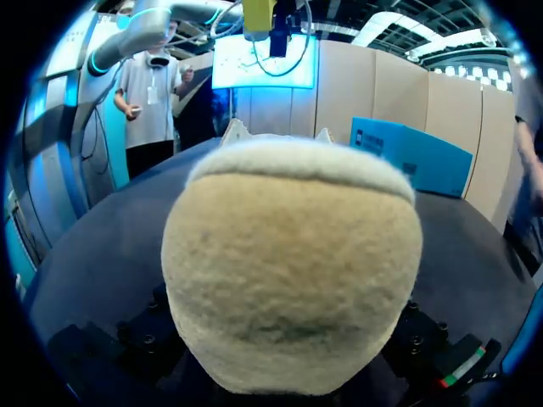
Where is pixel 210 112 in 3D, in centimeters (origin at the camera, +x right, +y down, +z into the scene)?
(-82.3, -109.0, 169.4)

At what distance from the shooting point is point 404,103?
149.5cm

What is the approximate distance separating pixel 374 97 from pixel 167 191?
2.159 metres

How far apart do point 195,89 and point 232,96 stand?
0.440 m

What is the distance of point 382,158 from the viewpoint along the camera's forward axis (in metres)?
0.387

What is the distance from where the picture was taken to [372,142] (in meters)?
0.437

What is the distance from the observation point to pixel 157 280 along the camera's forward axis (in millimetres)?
125

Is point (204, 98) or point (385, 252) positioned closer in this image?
point (385, 252)

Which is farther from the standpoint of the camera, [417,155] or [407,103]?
[407,103]

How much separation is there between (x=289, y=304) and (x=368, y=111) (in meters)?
2.185

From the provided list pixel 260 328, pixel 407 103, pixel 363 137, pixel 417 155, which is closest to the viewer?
pixel 260 328

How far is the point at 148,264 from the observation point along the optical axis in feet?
0.452

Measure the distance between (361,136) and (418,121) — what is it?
1986 millimetres

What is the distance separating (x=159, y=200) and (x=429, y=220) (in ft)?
1.526

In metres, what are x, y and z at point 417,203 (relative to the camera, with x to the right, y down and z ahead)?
(0.267, -0.009, 0.283)

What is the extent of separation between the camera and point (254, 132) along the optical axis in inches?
76.63

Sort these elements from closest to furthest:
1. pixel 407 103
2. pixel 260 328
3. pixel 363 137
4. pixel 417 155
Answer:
pixel 260 328
pixel 417 155
pixel 363 137
pixel 407 103

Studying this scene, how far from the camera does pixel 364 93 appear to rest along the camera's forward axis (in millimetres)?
1546

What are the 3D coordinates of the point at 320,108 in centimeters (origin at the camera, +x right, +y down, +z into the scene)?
(40.4, -109.7, 172.3)

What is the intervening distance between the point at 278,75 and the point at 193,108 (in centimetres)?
93.6

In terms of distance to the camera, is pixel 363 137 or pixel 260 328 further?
pixel 363 137

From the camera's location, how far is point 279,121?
6.042ft

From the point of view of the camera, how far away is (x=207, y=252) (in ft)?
0.124
